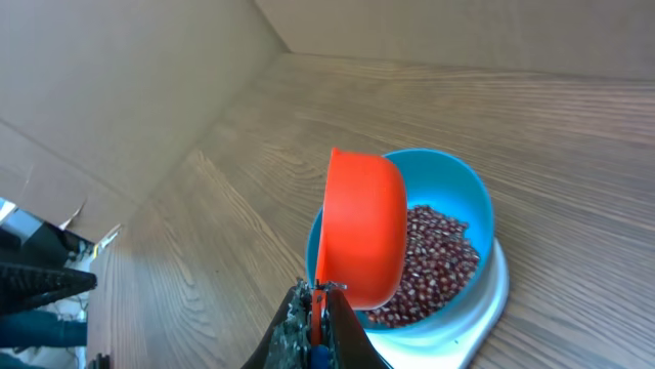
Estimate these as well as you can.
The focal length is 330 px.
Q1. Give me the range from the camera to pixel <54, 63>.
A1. around 74 centimeters

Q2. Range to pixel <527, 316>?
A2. around 28 centimeters

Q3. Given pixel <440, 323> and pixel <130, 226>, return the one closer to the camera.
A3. pixel <440, 323>

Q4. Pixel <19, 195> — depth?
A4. around 81 centimeters

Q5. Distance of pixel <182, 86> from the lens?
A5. around 88 centimeters

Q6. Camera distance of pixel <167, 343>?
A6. around 52 centimeters

